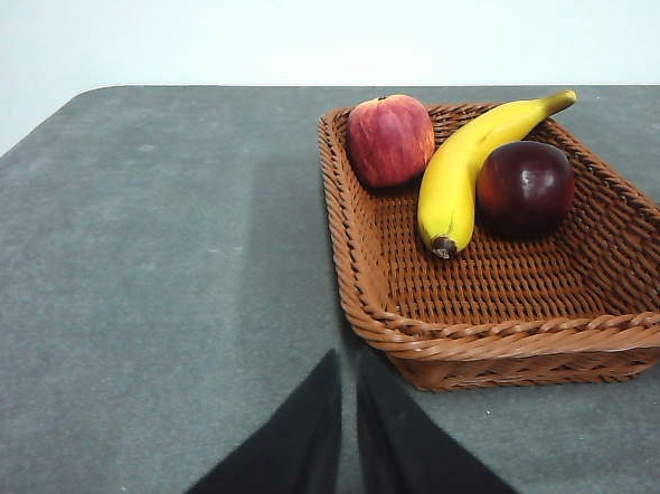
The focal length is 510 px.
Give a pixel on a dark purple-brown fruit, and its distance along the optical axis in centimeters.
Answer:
(524,187), 32.7 centimeters

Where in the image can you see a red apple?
(389, 139)

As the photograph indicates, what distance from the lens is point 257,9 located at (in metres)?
0.651

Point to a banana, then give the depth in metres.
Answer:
[467, 167], 0.368 metres

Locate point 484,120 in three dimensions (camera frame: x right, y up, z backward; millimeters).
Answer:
(126, 103, -409)

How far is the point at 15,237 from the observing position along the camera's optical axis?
0.383m

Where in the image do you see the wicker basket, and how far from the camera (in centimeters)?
(609, 320), 21.2 centimeters

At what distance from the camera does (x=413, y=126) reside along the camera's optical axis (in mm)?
382

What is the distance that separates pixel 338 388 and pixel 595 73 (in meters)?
0.779

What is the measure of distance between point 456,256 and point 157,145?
0.339m

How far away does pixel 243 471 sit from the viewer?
75 mm

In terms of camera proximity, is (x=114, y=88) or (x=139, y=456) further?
(x=114, y=88)

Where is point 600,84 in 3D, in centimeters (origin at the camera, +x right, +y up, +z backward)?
(39.3, 23.7, -72.7)

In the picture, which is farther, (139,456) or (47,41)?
(47,41)

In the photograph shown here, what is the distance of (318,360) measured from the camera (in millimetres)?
278

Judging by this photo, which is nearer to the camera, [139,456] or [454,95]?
[139,456]

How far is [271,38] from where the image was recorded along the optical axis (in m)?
0.673

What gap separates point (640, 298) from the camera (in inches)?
11.08

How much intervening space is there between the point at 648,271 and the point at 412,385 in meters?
0.150

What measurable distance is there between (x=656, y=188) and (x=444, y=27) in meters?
0.358

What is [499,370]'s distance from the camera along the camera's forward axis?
9.47 inches
